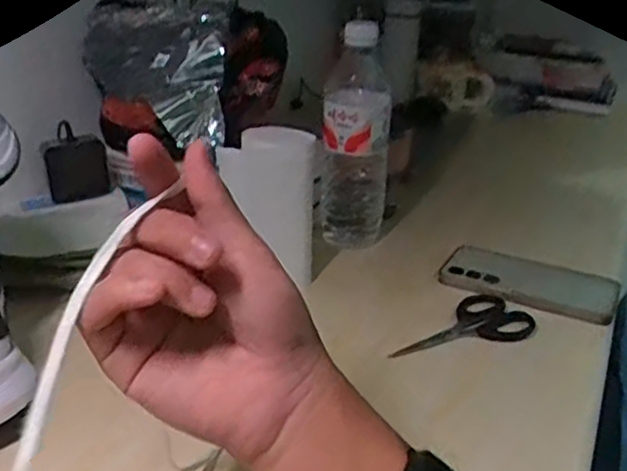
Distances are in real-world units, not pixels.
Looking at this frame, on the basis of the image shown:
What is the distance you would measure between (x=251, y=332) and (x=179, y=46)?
679 millimetres

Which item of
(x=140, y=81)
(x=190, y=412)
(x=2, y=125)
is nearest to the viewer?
(x=190, y=412)

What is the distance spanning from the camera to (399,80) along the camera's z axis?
128.1cm

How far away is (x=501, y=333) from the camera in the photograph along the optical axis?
55.8 centimetres

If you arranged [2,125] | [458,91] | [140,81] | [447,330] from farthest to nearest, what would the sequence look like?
[458,91] → [140,81] → [447,330] → [2,125]

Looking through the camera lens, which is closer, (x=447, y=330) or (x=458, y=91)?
(x=447, y=330)

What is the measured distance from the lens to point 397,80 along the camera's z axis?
4.214 ft

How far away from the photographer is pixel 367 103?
2.155ft

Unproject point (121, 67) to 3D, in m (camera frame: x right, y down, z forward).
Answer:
(-0.223, -0.195, 0.779)

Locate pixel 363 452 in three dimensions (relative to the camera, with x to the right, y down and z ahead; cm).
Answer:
(2.1, 9.1, 28.2)

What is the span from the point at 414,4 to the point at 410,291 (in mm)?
759

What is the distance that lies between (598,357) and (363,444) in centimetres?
35.3

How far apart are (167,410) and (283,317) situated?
6.1 centimetres

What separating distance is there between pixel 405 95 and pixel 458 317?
0.780 m

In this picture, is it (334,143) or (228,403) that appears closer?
(228,403)

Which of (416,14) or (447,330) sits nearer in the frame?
(447,330)

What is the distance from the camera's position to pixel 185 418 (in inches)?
10.94

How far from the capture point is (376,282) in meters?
0.644

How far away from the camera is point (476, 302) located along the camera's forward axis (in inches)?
23.12

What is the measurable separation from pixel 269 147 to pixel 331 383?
1.080ft

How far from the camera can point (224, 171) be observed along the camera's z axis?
586mm

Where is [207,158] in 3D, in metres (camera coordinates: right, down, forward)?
(-0.046, -0.033, 0.288)

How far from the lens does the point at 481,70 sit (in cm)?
133.6
